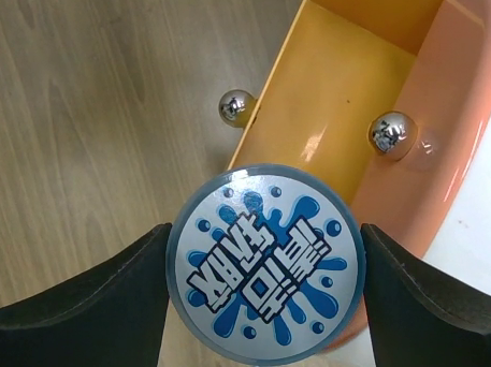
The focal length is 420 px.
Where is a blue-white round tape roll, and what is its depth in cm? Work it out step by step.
Pixel: (265, 255)
Edges: (265, 164), (265, 364)
Size in pixels = 364 - 164 = 200 px
Actual size ≈ 6.2 cm
Depth = focal length * actual size / size in pixels = 420 * 6.2 / 200 = 13.0 cm
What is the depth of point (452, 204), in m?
0.153
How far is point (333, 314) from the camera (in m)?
0.130
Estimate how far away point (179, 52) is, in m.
0.389
